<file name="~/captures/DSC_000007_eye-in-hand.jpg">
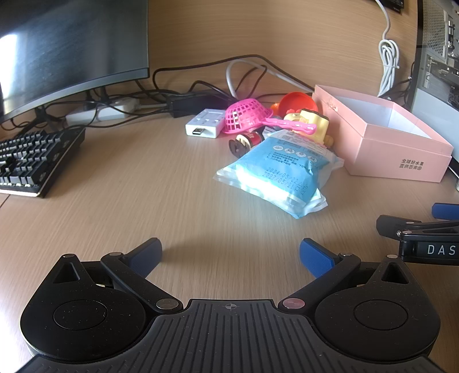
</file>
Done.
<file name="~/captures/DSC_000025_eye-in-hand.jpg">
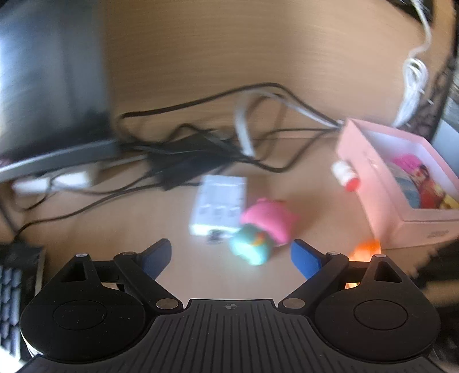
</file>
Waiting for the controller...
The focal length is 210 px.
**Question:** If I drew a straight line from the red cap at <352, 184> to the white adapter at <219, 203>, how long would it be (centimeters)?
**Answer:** 17 cm

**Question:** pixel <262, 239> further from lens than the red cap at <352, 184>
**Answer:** No

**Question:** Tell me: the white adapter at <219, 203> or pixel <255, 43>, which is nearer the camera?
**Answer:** The white adapter at <219, 203>

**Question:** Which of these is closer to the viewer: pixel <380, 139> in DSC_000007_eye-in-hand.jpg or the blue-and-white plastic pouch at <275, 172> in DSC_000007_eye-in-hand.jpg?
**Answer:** The blue-and-white plastic pouch at <275, 172> in DSC_000007_eye-in-hand.jpg

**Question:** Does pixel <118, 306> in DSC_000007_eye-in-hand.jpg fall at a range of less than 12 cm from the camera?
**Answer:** Yes

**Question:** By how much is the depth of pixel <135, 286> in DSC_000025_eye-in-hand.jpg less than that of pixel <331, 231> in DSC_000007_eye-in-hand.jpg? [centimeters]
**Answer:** 10 cm

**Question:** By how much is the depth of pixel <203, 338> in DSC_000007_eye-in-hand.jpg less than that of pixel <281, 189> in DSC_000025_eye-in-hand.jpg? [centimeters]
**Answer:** 20 cm

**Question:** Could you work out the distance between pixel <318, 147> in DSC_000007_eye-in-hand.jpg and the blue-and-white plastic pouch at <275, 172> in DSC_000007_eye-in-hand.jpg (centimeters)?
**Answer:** 6 cm

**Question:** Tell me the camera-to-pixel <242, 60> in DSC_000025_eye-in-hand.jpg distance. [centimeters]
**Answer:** 25 cm

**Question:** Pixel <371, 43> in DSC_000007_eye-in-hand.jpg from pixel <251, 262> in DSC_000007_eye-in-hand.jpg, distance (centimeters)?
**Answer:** 49 cm

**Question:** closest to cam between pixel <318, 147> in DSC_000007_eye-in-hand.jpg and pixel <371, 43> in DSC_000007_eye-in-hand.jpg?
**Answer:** Pixel <318, 147> in DSC_000007_eye-in-hand.jpg

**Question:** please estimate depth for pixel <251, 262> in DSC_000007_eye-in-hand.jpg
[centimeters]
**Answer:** 15 cm

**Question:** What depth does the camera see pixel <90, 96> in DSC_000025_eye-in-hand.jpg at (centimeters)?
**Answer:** 13 cm

